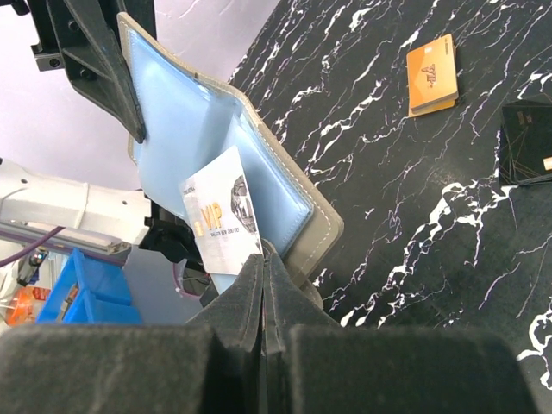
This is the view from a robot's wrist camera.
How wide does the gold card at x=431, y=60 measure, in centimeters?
6 cm.
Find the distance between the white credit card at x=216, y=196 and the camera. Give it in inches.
7 in.
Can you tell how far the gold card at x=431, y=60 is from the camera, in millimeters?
445 mm.
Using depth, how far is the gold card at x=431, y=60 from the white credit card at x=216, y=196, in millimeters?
389 mm.
